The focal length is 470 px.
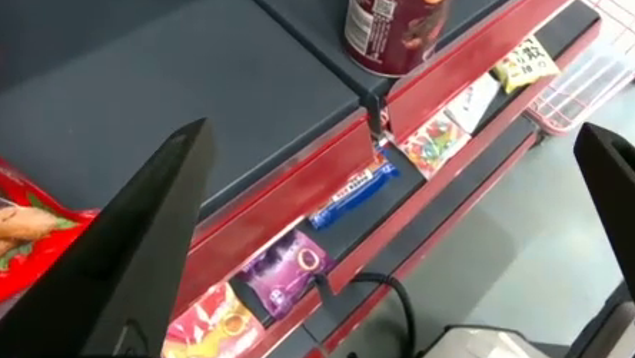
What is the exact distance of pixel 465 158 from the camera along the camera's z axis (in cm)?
81.4

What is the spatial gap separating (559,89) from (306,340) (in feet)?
3.70

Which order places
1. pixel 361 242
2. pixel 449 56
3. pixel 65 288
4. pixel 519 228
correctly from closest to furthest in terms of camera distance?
pixel 65 288
pixel 449 56
pixel 361 242
pixel 519 228

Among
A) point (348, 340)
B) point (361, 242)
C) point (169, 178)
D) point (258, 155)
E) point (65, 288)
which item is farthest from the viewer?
point (348, 340)

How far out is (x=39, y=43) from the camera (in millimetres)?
306

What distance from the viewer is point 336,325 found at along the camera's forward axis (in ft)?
3.38

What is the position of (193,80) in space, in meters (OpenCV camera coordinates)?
(-0.077, -0.061, 0.300)

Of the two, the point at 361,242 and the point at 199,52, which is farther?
the point at 361,242

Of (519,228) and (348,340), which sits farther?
(519,228)

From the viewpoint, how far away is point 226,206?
257mm

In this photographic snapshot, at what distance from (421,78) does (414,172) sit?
0.44m

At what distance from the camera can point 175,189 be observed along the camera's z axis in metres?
0.10

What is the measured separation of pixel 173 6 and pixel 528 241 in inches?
48.47

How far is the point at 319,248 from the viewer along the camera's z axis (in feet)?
2.20

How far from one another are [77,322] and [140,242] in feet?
0.06

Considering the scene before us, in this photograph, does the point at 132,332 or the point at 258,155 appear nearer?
the point at 132,332

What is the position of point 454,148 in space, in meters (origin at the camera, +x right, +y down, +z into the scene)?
(0.230, -0.051, 0.773)

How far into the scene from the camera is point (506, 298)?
1.22m

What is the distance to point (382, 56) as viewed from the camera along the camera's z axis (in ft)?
0.98

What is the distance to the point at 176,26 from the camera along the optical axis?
1.054 feet

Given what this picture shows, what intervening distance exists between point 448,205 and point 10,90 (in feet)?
3.41

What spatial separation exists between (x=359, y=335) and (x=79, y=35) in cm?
96.4

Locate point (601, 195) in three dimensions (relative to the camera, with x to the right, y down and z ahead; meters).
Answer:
(0.070, 0.004, 0.110)
